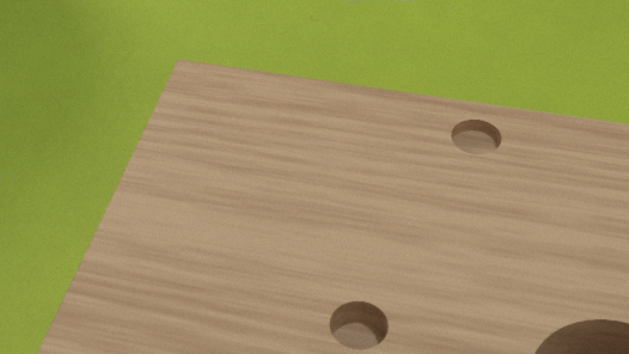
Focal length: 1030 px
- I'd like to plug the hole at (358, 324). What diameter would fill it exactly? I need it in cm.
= 1.4
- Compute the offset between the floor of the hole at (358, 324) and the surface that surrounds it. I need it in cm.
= 0.9
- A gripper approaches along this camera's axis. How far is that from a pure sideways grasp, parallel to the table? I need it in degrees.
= 47
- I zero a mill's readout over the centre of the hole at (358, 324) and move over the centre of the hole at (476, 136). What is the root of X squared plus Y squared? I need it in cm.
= 7.0
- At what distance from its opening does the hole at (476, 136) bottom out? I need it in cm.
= 0.4
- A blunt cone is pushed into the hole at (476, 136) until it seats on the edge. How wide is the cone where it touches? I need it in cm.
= 1.3
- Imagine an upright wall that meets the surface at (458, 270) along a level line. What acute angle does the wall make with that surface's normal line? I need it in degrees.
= 0
